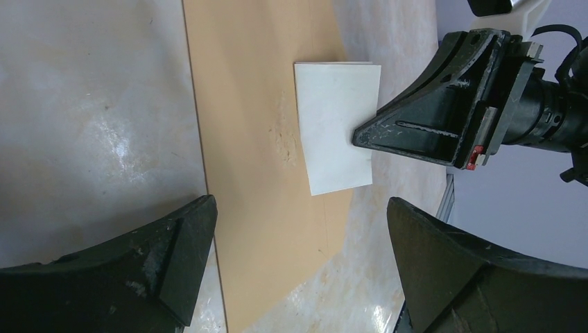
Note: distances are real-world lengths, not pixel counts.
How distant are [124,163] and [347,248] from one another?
217 millimetres

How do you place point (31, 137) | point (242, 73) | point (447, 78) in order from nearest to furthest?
point (31, 137)
point (242, 73)
point (447, 78)

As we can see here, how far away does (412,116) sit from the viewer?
23.0cm

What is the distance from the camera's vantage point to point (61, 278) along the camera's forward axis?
0.054 meters

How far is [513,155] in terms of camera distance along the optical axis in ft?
2.176

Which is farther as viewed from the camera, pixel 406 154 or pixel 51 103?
pixel 406 154

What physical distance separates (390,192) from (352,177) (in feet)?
0.498

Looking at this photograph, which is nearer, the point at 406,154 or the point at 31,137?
the point at 31,137

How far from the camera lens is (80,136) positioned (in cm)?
10.8

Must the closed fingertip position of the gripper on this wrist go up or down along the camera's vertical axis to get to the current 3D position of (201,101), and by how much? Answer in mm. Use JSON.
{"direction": "up", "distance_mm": 52}

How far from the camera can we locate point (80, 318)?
0.201 ft

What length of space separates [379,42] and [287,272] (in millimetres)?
267

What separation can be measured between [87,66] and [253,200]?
0.344 ft

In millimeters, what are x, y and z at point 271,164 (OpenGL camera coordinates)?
(-18, 1, -193)

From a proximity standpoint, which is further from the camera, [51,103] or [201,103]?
[201,103]

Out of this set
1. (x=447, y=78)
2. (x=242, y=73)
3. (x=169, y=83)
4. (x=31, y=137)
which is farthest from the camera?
(x=447, y=78)

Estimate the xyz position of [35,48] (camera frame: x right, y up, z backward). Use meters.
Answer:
(-0.086, 0.039, -0.097)

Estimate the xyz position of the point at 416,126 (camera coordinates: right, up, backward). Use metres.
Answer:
(0.091, 0.031, -0.231)

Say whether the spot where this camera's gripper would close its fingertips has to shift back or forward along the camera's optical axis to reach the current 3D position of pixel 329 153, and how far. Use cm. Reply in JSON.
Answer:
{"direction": "forward", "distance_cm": 8.3}

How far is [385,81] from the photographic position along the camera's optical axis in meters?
0.354

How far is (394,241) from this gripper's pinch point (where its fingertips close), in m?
0.048

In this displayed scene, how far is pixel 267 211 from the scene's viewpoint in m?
0.192

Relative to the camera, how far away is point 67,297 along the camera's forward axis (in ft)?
0.184

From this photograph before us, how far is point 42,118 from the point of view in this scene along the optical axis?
0.099m

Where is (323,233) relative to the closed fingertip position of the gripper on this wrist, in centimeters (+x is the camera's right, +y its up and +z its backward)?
(2.0, -3.6, -9.9)

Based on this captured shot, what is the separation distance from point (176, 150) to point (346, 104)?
0.132 m
